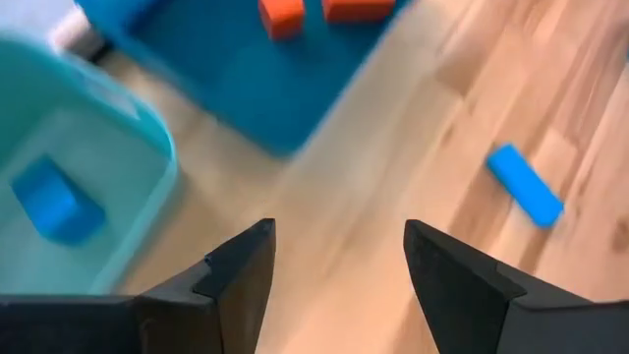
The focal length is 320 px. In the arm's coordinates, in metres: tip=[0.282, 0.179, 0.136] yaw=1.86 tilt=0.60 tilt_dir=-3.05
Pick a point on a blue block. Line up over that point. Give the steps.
Blue block: at (538, 201)
Spot straight below the gripper: (305, 248)
Offset right in the image ≈ 0.205 m
Offset up in the image ≈ 0.039 m
Image right, in the arm's axes = (cos(yaw), sin(yaw)) = (cos(1.86), sin(1.86)) = (-0.285, 0.958)
Image up, in the arm's axes = (-sin(yaw), cos(yaw)) = (-0.958, -0.285)
Move = offset right * image right + offset up * image up = 0.205 * (-0.285, 0.958) + 0.039 * (-0.958, -0.285) = (-0.096, 0.185) m
Target = tip + move = (0.282, 0.179) + (-0.096, 0.185) = (0.186, 0.364) m
Length of the move = sqrt((-0.096)^2 + 0.185^2) = 0.208 m
Lined up to begin with (within 0.02 m)? 0.208 >= 0.02, so no
